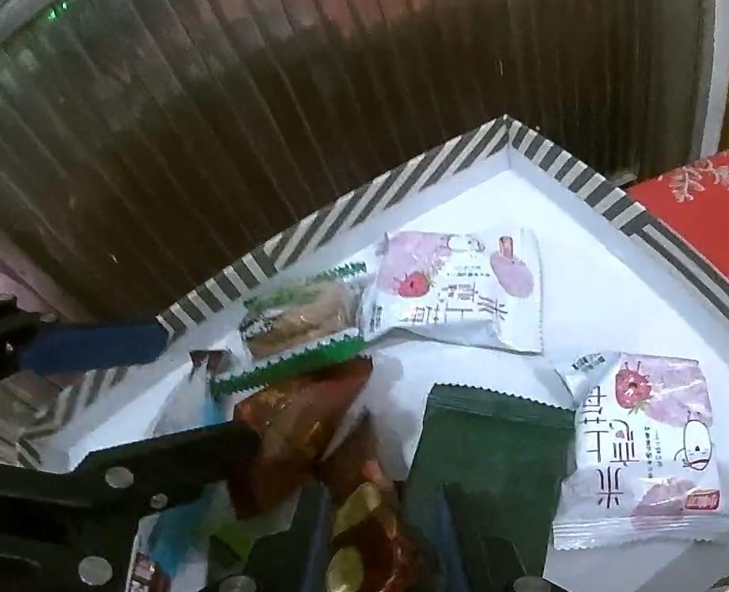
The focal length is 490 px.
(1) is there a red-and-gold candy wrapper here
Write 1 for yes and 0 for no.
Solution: 1
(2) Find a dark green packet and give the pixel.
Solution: column 487, row 451
